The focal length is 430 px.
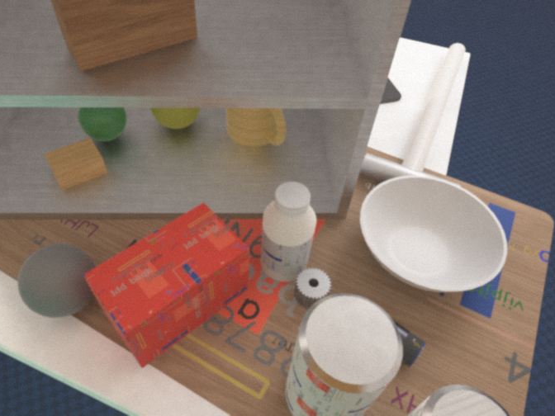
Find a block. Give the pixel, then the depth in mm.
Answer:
(76, 163), 476 mm

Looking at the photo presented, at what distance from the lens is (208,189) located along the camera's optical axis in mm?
495

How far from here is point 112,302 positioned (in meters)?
0.33

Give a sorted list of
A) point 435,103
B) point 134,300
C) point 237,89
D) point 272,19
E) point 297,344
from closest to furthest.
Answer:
point 297,344 < point 134,300 < point 237,89 < point 272,19 < point 435,103

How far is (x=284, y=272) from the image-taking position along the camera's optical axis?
425mm

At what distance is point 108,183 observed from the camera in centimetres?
49.1

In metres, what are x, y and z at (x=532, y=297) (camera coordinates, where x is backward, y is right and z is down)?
(-0.446, 0.253, 0.089)

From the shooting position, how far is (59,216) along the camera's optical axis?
465mm

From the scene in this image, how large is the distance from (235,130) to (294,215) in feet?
0.67

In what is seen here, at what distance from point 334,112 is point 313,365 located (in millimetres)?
313

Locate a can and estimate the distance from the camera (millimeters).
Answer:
(342,357), 269 millimeters

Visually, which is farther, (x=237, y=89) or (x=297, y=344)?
(x=237, y=89)

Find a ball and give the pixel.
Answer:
(102, 122)

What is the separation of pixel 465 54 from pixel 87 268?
664mm

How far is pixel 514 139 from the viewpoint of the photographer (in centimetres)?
205.7

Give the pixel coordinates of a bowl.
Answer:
(433, 234)

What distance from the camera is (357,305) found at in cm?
29.2

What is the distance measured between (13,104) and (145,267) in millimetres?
175

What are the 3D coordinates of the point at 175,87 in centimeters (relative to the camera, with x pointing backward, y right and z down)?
(-36.0, -8.6, -10.1)

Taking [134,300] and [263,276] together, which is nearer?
[134,300]

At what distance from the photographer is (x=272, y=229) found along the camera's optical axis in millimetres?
384
